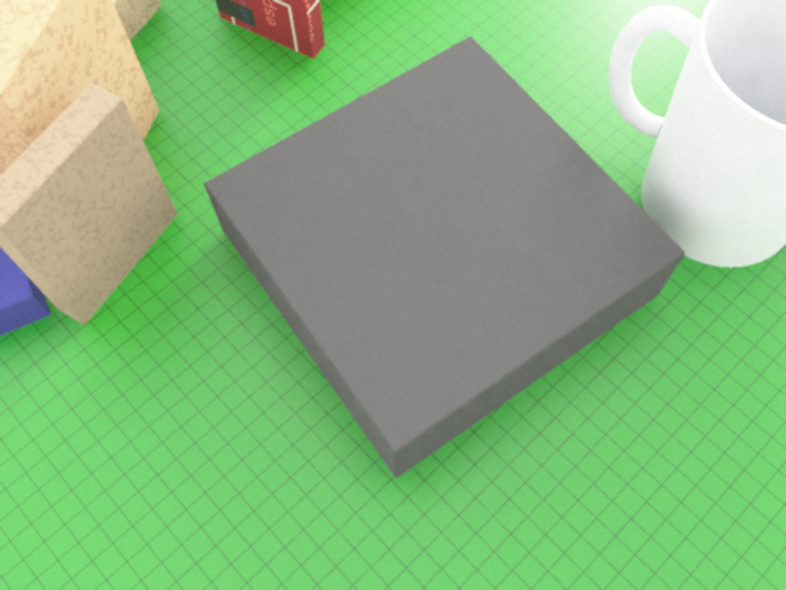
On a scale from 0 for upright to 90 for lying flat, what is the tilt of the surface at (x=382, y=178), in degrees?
90°
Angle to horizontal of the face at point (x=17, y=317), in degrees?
90°
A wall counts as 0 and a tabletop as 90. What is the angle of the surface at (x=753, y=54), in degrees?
3°
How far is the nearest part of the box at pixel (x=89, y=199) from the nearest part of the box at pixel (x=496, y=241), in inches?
1.0 inches
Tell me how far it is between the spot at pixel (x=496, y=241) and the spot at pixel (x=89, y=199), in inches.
6.7 inches
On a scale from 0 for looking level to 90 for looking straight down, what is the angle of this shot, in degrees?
64°
